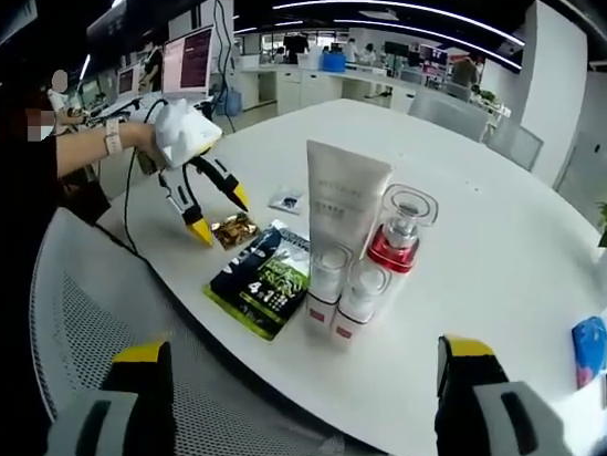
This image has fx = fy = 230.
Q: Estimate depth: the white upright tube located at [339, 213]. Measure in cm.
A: That's 16.1cm.
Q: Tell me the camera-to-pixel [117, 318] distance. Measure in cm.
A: Close to 22.8cm.
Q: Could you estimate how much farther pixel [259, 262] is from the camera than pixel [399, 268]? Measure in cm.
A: Estimated 15.2cm.
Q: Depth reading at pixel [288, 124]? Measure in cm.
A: The camera is 72.6cm from pixel [288, 124].
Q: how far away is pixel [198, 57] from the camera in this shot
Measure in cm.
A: Roughly 49.6cm from the viewpoint.
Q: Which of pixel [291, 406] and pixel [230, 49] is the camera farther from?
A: Pixel [230, 49] lies farther out.
